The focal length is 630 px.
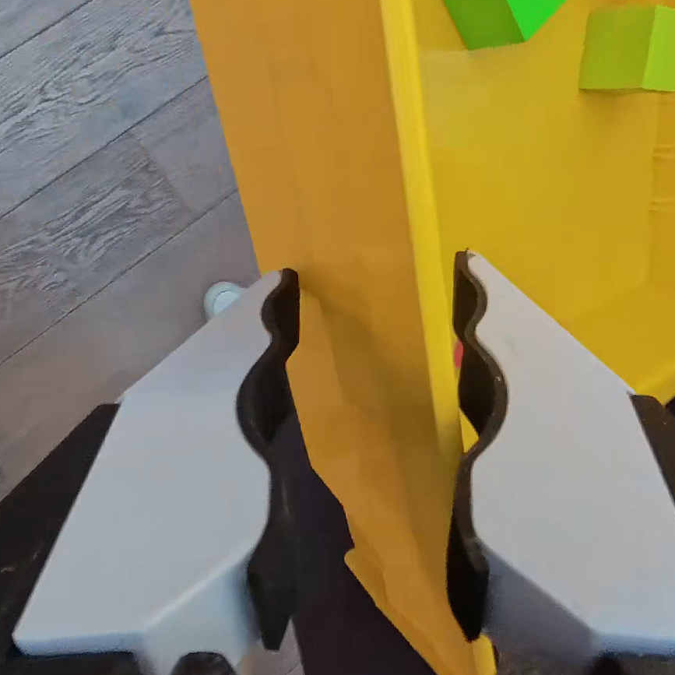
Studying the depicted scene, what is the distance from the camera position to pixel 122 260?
1.02 metres

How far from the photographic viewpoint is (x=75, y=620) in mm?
66

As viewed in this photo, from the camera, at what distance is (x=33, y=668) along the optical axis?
6.3cm

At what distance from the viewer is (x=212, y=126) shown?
1022 millimetres

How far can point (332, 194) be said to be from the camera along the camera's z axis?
118 mm

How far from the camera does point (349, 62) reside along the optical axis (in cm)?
9.8

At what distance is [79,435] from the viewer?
3.55 inches

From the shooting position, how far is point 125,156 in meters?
0.99
